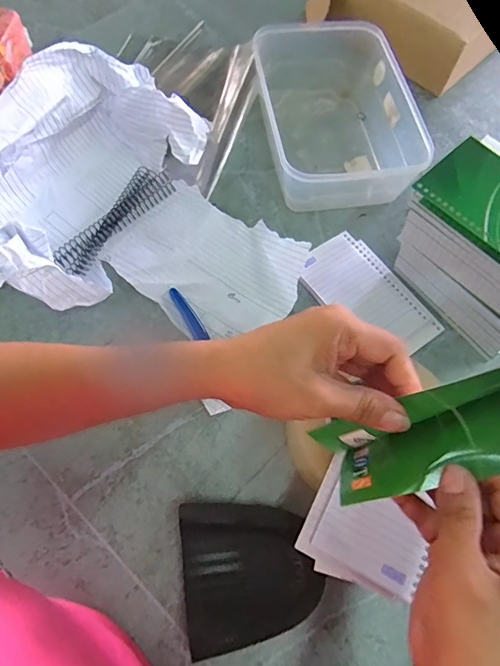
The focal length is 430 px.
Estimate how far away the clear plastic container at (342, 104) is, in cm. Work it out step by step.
Endpoints: (341, 21), (341, 209)
Physical size ≈ 21.9 cm
Size in pixels = 209 − 21 = 188 px
Distance from the camera = focal length × physical size ÷ size in pixels = 430 × 21.9 ÷ 188 = 50.1 cm
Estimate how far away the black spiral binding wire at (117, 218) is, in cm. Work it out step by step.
Endpoints: (60, 268), (165, 172)
Physical size ≈ 14.9 cm
Size in pixels = √((165 − 60)² + (268 − 172)²) = 142 px
Distance from the camera = focal length × physical size ÷ size in pixels = 430 × 14.9 ÷ 142 = 45.1 cm
